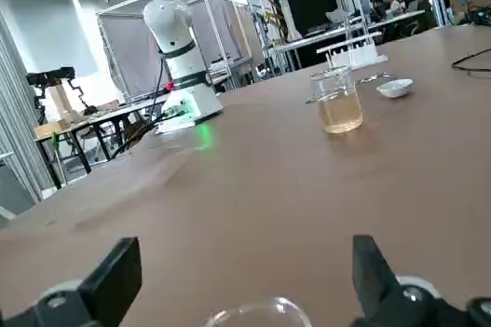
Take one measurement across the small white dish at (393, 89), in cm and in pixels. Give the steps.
True size: about 6.0 cm
Edges: (380, 92), (412, 84)
Size in the image = sqrt((412 - 380)^2 + (92 - 84)^2) = 33 px
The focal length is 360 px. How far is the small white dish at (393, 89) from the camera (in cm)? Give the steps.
Distance from the camera = focal length * true size / size in the image = 360 * 6.0 / 33 = 65.5 cm
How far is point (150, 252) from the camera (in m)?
0.40
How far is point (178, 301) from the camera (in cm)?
29.7
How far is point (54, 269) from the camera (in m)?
0.43
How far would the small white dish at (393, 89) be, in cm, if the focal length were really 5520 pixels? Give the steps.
Distance from the camera = focal length * true size / size in the image = 5520 * 6.0 / 33 = 1003.6 cm
